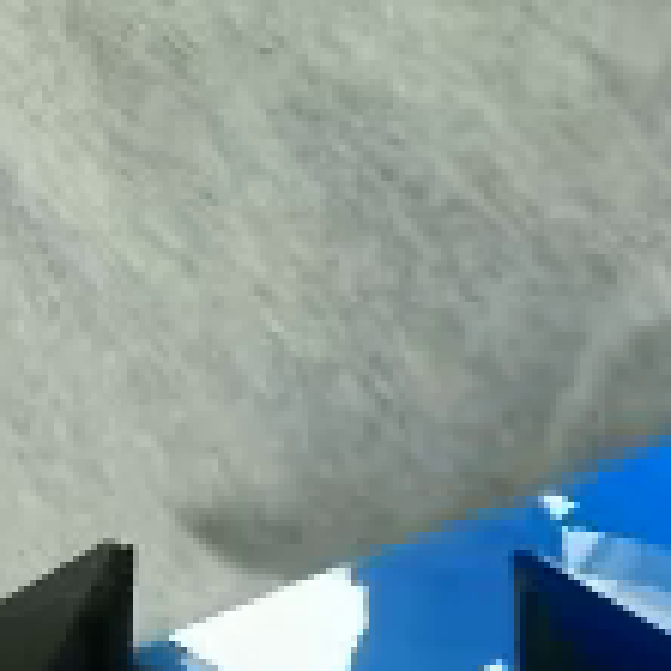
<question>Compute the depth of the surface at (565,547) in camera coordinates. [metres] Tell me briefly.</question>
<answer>The surface at (565,547) lies at roughly 0.172 m from the camera.</answer>
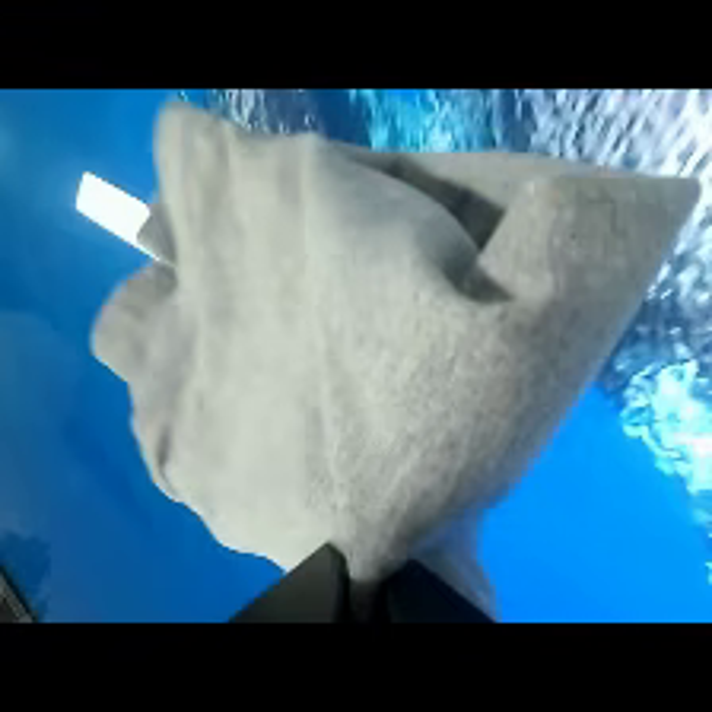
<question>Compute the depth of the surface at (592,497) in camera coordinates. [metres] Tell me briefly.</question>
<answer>The surface at (592,497) lies at roughly 0.284 m from the camera.</answer>
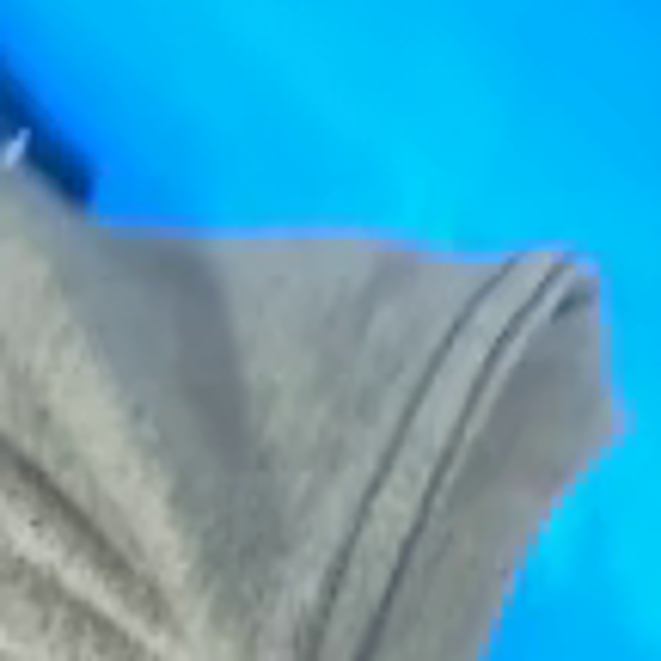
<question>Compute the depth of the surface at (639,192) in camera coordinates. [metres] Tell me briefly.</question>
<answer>The surface at (639,192) lies at roughly 0.313 m from the camera.</answer>
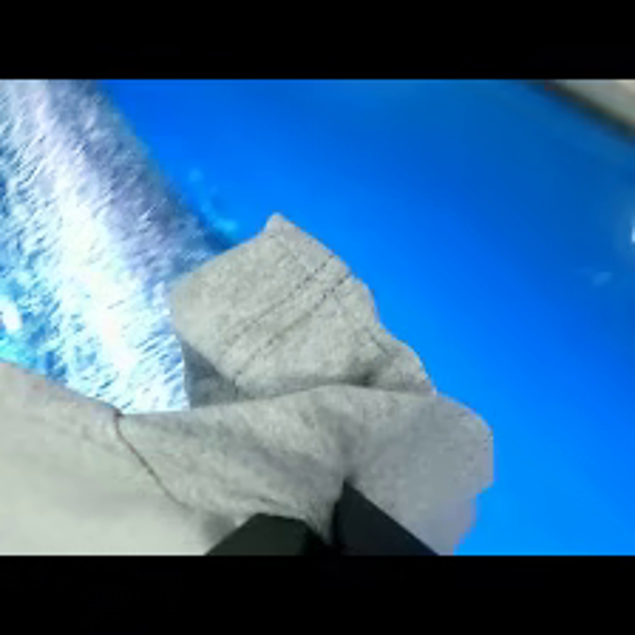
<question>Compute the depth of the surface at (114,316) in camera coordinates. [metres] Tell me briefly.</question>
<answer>The surface at (114,316) lies at roughly 0.411 m from the camera.</answer>
